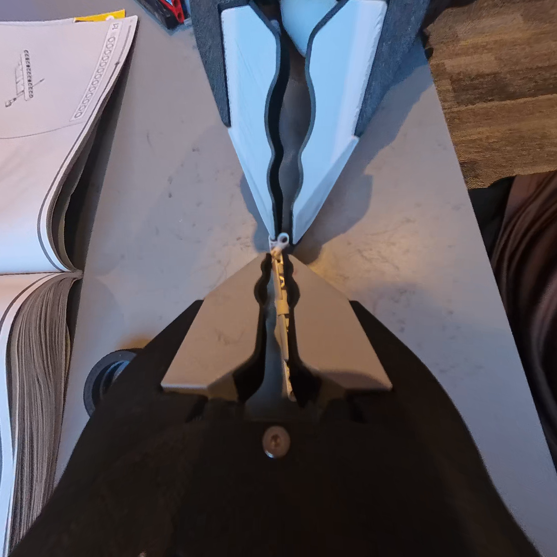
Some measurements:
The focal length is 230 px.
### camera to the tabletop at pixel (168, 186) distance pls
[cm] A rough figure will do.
Maybe 18 centimetres.

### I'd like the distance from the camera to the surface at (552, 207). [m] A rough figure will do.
It's roughly 0.20 metres from the lens.

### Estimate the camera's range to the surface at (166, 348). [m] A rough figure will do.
Maybe 0.08 metres.

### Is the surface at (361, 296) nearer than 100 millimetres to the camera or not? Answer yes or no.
No.

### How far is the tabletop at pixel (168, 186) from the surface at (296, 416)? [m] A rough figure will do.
Roughly 0.18 metres.

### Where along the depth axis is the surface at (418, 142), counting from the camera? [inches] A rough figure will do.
Somewhere near 7 inches.

